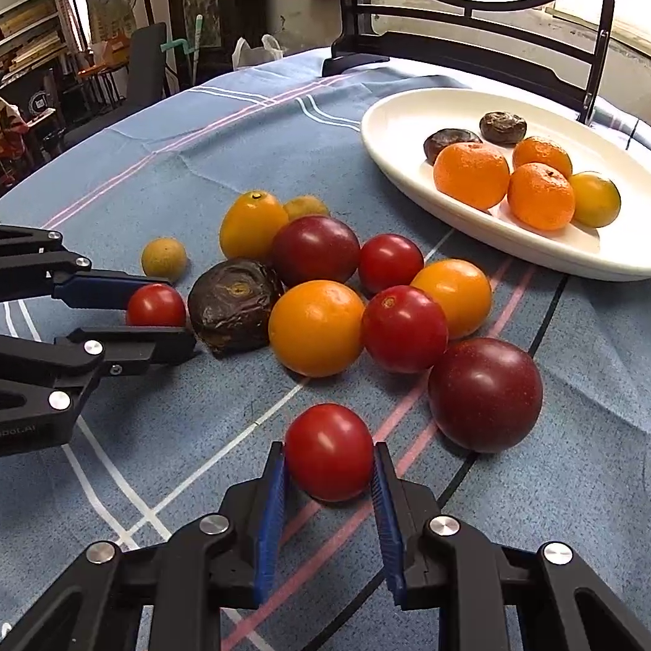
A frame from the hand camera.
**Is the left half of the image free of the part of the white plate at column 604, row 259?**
Yes

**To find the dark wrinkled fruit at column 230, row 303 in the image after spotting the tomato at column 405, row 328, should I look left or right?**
Left

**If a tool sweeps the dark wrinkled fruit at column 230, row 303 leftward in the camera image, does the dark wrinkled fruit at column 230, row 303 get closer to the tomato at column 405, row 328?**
No

